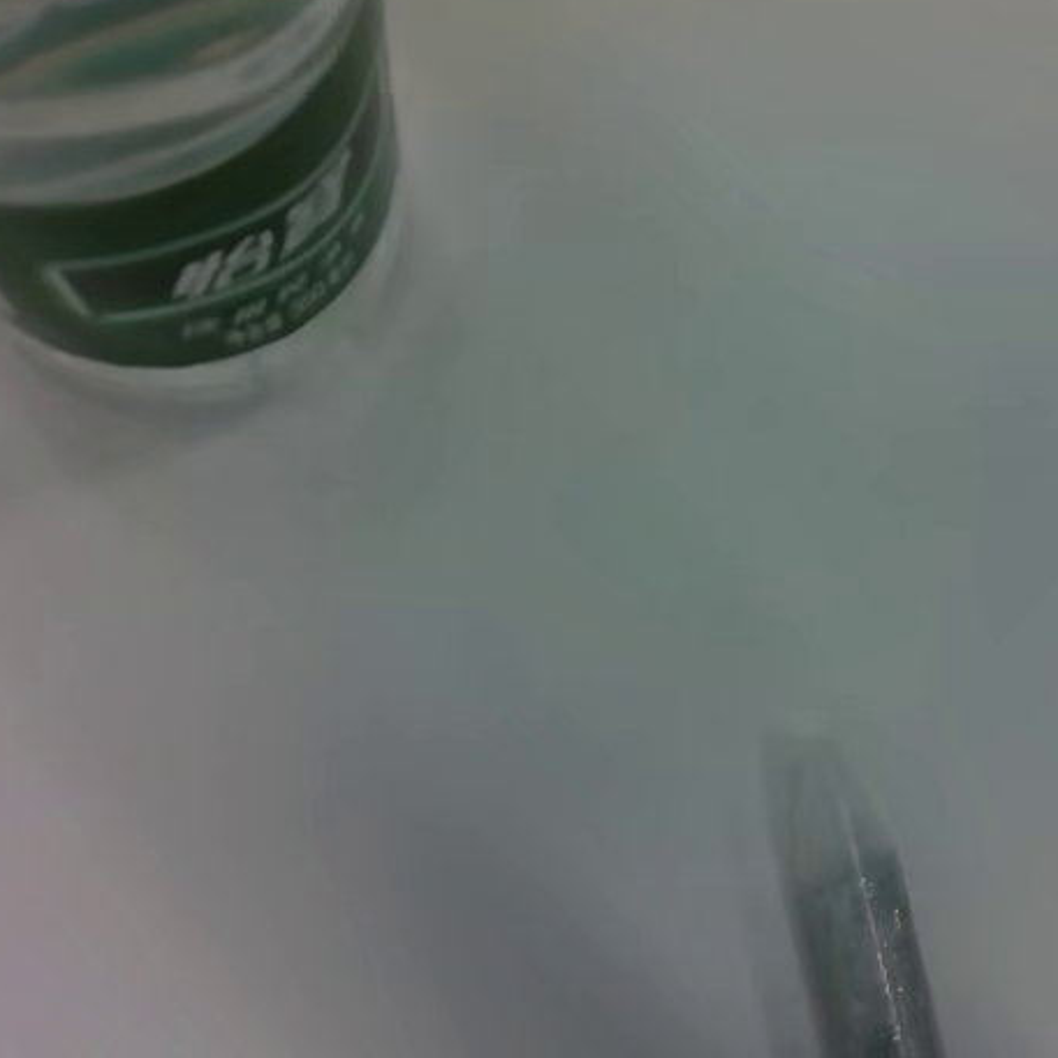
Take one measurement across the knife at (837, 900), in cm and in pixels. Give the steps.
Actual span ~ 1.7 cm
Edges: (788, 911), (903, 886)
Apparent span = sqrt((903 - 788)**2 + (911 - 886)**2) = 118 px
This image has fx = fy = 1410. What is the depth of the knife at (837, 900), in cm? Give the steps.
Depth = focal length * actual span / apparent span = 1410 * 1.7 / 118 = 20.3 cm
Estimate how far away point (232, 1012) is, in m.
0.193
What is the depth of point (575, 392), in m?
0.213
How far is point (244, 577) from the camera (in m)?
0.203
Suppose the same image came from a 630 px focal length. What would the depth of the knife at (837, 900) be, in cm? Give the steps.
Depth = focal length * actual span / apparent span = 630 * 1.7 / 118 = 9.1 cm
